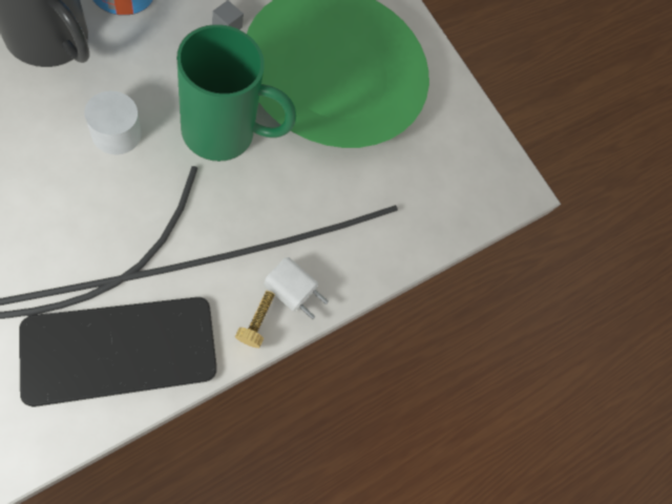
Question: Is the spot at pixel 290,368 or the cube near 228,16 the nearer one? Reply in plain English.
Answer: The cube near 228,16 sits closer.

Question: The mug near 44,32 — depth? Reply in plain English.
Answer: About 546 millimetres.

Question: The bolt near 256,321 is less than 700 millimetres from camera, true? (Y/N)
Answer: Y.

